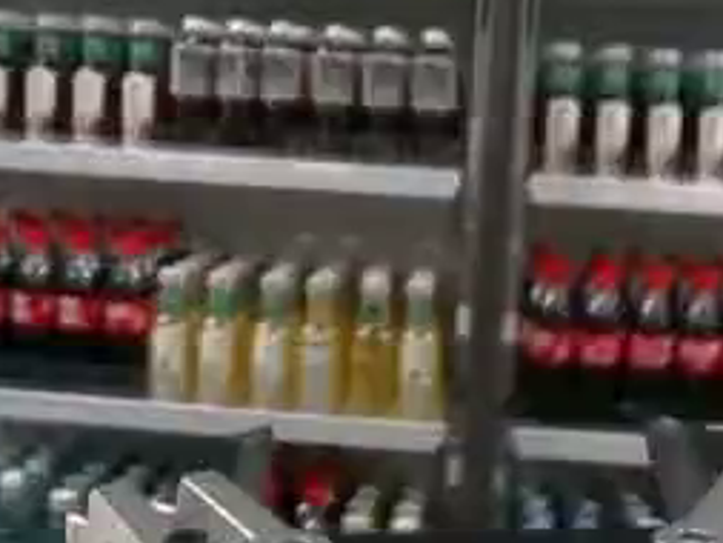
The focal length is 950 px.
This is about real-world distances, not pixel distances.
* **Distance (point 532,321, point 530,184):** 0.19 m
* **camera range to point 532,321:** 1.34 m
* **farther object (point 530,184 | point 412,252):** Point 412,252
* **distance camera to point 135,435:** 1.63 m
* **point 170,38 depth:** 1.43 m
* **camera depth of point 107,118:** 1.43 m
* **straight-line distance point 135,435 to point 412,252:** 0.56 m
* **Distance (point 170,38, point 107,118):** 0.15 m
